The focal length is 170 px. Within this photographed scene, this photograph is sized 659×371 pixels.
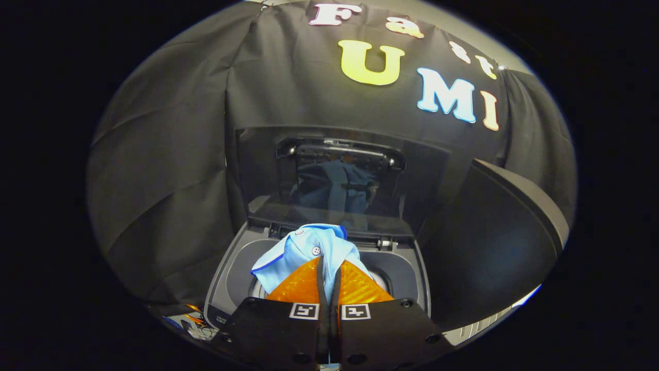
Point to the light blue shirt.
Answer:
(309,247)

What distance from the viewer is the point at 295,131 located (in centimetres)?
23.3

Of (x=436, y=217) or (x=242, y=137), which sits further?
(x=436, y=217)

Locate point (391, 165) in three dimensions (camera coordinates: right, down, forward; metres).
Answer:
(0.090, -0.048, 0.247)

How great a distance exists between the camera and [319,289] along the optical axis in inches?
3.41

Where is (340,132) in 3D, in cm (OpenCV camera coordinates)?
(1.1, -10.0, 23.0)

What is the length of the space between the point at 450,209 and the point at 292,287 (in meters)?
0.351

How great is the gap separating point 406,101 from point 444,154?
0.590 m

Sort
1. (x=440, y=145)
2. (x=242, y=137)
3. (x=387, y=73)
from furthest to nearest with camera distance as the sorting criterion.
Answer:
1. (x=440, y=145)
2. (x=387, y=73)
3. (x=242, y=137)

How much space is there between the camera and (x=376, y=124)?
0.681 meters

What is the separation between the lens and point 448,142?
68.8 cm

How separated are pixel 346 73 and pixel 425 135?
0.496m

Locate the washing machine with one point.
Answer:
[231,273]

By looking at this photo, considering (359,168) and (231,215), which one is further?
(231,215)

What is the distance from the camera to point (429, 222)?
92.8 cm

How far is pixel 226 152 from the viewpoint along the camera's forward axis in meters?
0.597

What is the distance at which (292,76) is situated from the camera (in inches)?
21.02

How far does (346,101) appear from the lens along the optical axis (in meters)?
0.630

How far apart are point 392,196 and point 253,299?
0.266 meters

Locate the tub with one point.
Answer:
(394,270)
